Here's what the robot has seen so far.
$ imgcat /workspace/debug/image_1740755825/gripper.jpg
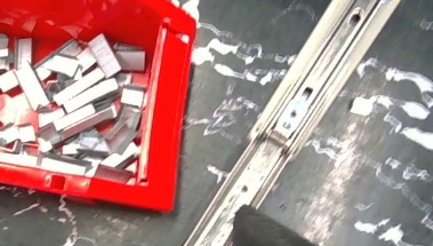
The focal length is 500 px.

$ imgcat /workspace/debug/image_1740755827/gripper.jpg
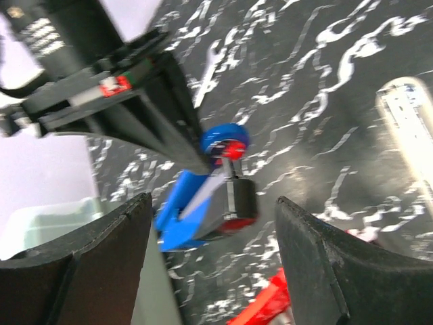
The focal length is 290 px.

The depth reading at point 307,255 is 0.095 metres.
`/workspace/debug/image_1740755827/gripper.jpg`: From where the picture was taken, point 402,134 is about 0.252 metres away.
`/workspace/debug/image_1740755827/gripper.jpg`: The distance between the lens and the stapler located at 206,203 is 0.206 metres.
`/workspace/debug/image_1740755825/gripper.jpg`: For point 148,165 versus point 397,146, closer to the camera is point 148,165.
